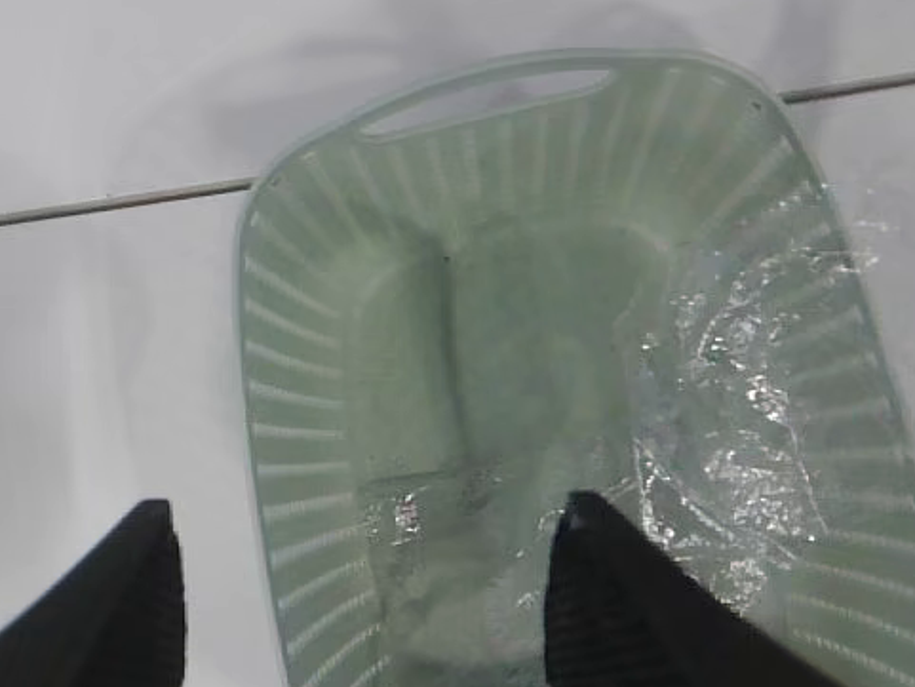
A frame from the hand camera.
The side offset from the fingertips to the plastic sheet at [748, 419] works out to 12.3cm right.
The forward distance from the fingertips along the tool axis to the plastic sheet is 15.1cm.
